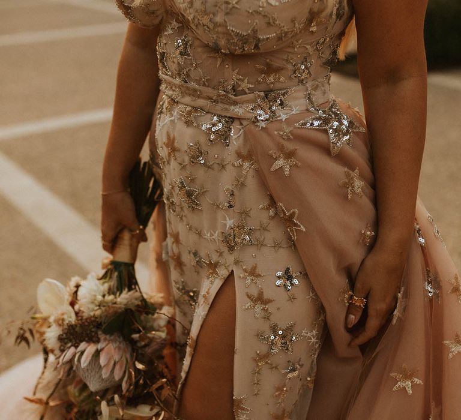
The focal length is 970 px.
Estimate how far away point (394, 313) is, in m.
1.307
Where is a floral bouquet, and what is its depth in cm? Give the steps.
Position in the image: (104, 334)
Endpoints: (88, 419), (138, 161)
Size in pixels = √((138 - 88)² + (419 - 161)²) = 263 px
Physical size ≈ 42.3 cm
Distance = focal length · physical size / size in pixels = 970 · 42.3 / 263 = 156.0 cm
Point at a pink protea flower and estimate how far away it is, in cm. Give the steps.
Position in the image: (102, 362)
Endpoints: (60, 357), (132, 366)
Size in pixels = √((132 - 60)² + (366 - 357)²) = 73 px
Physical size ≈ 11.3 cm
Distance = focal length · physical size / size in pixels = 970 · 11.3 / 73 = 150.2 cm
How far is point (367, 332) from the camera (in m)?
1.310
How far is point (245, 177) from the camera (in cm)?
127.0
